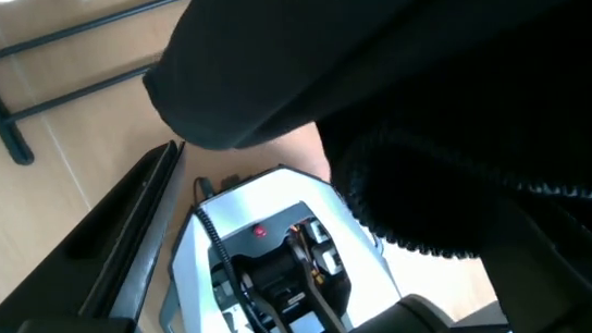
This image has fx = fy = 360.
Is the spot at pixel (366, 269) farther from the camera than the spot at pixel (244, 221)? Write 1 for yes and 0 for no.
1
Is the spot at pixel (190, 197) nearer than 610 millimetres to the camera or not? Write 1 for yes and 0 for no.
0
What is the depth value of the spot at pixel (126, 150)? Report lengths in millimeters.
1035 millimetres
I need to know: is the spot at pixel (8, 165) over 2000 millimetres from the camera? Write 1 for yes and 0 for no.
0
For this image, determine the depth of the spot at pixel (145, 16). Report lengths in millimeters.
1047 millimetres
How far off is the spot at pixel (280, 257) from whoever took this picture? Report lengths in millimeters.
968 millimetres
